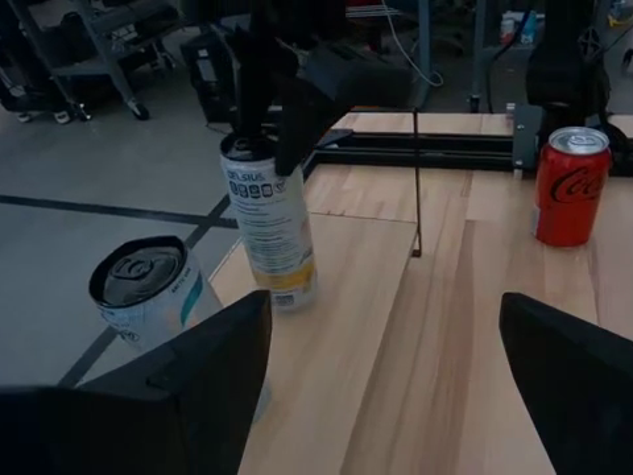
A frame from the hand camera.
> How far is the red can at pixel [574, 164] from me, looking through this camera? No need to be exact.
41 cm
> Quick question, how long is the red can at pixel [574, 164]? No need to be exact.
13 cm
